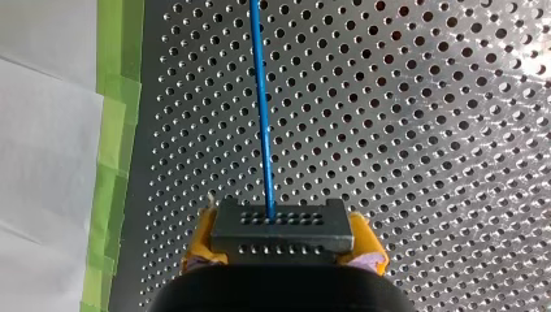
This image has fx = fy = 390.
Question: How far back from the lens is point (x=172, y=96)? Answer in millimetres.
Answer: 402 millimetres

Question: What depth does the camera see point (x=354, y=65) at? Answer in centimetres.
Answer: 35.3 centimetres

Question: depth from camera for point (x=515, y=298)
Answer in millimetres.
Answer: 400 millimetres

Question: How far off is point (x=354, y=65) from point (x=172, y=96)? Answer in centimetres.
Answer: 18.5 centimetres

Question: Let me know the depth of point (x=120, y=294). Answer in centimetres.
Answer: 52.0 centimetres

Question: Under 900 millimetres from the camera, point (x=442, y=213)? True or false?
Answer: true

